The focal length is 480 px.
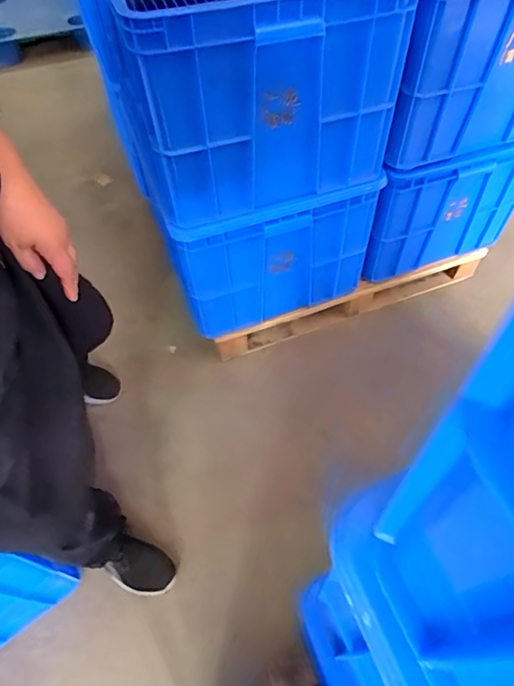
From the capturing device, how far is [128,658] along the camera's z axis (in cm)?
106.1

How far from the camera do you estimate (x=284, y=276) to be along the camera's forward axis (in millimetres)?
1180

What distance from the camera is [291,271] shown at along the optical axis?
1.169m

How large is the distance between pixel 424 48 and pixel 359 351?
0.807 meters

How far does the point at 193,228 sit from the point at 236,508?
70.7 centimetres

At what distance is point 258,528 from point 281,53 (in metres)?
1.028

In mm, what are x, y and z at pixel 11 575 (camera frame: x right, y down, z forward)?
(-421, 398, 863)

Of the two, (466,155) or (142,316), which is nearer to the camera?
(466,155)

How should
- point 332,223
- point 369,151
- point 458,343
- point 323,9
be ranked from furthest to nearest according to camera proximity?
point 458,343
point 332,223
point 369,151
point 323,9

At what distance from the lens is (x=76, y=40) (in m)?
2.340

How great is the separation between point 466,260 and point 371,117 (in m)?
0.742

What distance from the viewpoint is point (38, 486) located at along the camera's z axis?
67.3 cm

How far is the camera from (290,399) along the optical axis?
137.3cm

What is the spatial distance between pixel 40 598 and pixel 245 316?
75.5cm

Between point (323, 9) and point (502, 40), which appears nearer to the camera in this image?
point (323, 9)

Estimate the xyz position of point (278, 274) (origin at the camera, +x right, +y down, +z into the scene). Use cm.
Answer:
(5.5, -17.0, 117.0)

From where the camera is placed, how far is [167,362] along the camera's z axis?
1.438m

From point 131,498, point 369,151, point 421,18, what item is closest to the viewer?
point 421,18

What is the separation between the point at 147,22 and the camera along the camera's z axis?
65.3 cm

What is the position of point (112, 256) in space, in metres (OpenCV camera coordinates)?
(-0.462, -0.279, 1.543)

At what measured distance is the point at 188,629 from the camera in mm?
1058

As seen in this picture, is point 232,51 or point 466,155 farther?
point 466,155

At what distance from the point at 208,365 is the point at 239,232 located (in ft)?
1.744
